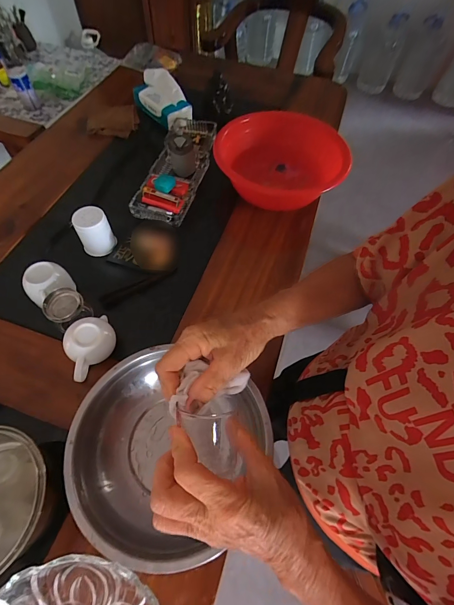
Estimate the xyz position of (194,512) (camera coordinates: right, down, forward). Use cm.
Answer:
(-2.3, 15.1, 22.0)

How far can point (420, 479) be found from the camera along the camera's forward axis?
0.817 ft

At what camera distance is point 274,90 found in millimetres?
1103

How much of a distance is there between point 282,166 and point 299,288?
1.799ft

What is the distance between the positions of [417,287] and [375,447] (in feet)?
0.52

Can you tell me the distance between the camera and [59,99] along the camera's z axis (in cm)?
117.8

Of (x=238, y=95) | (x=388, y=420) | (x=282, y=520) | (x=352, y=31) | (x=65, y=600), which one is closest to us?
(x=282, y=520)

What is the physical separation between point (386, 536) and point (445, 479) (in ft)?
0.29

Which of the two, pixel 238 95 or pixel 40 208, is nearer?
pixel 40 208

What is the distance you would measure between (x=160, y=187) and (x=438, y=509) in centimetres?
67.0

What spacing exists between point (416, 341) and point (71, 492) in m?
0.41

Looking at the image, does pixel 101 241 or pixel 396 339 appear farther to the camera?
pixel 101 241

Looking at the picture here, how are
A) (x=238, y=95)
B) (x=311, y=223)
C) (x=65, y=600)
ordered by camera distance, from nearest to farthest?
(x=65, y=600) < (x=311, y=223) < (x=238, y=95)

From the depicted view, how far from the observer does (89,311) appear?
22.30 inches

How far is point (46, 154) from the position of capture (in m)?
0.76

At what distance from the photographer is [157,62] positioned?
1.01m

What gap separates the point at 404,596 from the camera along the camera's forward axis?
29.4 cm

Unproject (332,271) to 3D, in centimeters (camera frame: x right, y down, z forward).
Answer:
(12.3, -3.6, 35.6)

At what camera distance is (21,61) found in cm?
132.8

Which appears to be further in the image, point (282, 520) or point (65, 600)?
point (65, 600)

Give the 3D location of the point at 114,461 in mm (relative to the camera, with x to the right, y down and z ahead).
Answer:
(-159, 225, 432)

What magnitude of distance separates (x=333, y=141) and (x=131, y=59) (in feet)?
2.56

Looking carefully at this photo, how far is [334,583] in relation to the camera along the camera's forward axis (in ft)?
0.70
